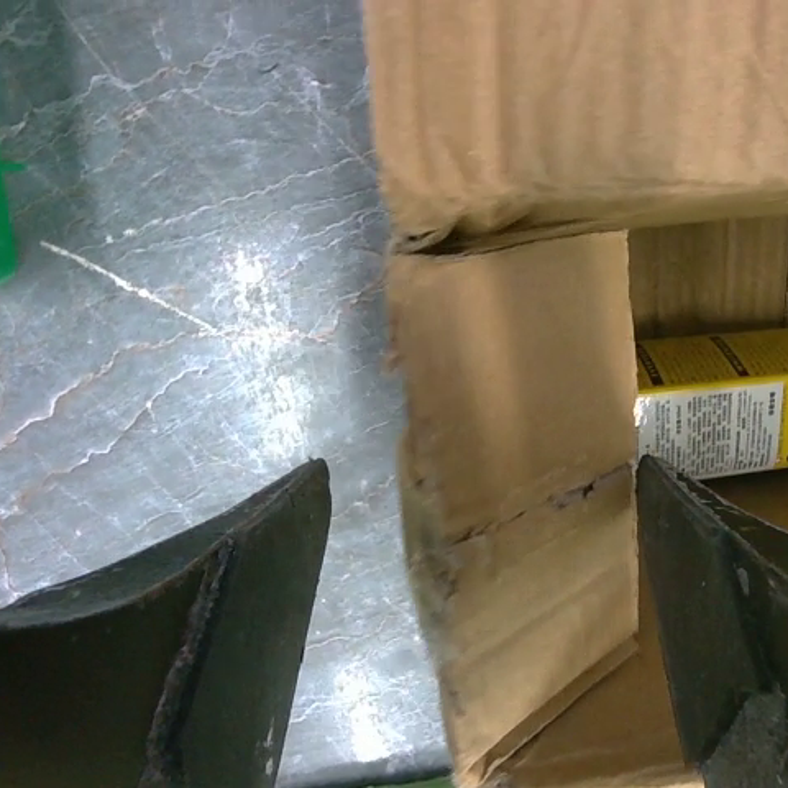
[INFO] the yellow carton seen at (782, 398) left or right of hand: right
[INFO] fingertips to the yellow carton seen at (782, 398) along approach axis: 2.3 inches
